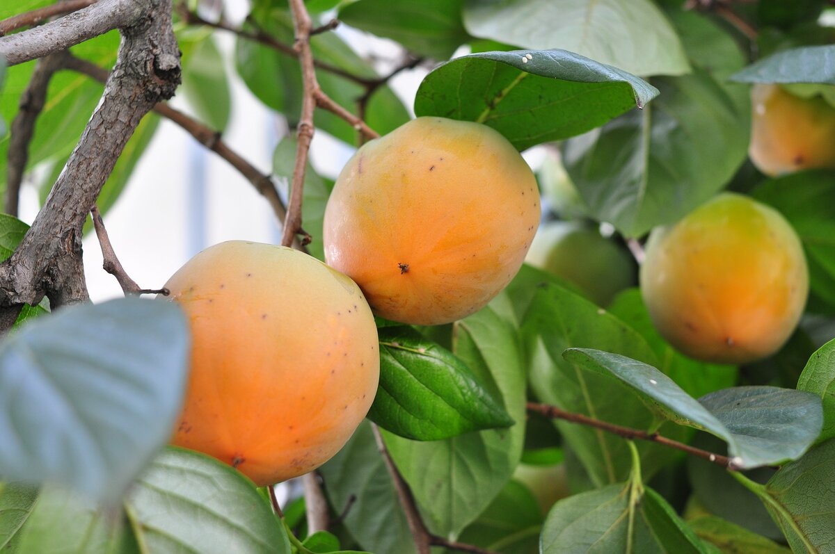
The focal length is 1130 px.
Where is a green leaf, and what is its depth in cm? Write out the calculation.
Position in the image: (721, 411)
Edge pixels: (565, 358), (813, 441)
Size in the image = sqrt((813 - 565)**2 + (441 - 358)**2) = 262 px
True size ~ 8.3 cm
Distance from the camera = focal length * true size / size in the image = 1130 * 8.3 / 262 = 35.8 cm
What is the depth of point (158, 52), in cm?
36.7
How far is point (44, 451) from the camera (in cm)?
26.6
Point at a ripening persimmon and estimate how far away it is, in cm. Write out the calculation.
Position in the image: (272, 358)
Edge pixels: (254, 242), (292, 476)
Size in the image = sqrt((292 - 254)**2 + (476 - 242)**2) = 237 px
True size ~ 7.1 cm
Distance from the camera = focal length * true size / size in the image = 1130 * 7.1 / 237 = 33.9 cm
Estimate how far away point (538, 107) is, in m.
0.411
